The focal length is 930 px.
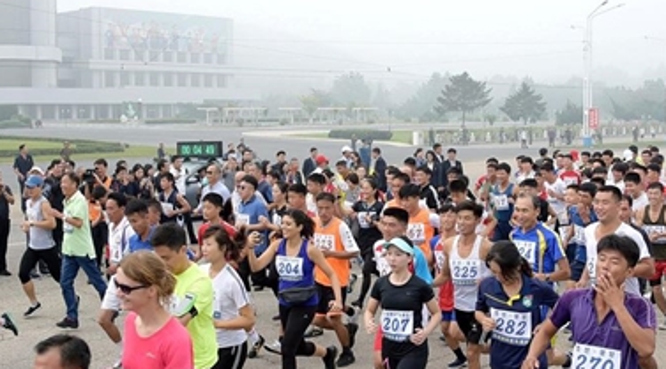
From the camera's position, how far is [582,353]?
5.15 metres

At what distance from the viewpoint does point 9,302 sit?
44.8 feet

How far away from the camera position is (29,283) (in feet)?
40.2

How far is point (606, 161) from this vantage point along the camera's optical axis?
705 inches

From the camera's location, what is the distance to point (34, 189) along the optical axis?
42.3 ft

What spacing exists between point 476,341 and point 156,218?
4305mm

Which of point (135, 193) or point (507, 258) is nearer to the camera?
point (507, 258)

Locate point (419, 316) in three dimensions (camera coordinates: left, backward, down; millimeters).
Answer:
(-624, -6632, 955)

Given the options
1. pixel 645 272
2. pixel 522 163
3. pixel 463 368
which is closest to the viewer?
pixel 645 272

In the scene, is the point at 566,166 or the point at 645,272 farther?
the point at 566,166

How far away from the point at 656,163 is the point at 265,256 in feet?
27.6

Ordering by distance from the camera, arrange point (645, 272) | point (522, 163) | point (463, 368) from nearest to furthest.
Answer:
1. point (645, 272)
2. point (463, 368)
3. point (522, 163)

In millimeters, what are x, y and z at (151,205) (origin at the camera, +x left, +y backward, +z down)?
(1868, -9683, 222)

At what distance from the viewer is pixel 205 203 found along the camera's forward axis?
9.07 m

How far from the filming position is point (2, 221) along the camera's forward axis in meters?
15.9

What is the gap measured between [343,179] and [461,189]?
679cm

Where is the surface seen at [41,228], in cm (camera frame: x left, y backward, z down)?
(379, -1233, 58)

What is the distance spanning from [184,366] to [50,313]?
8.88 metres

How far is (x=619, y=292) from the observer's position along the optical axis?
490 cm

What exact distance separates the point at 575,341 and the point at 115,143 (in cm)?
5057

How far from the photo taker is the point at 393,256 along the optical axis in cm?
667

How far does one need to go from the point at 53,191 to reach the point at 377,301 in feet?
38.6

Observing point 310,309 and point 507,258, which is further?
point 310,309
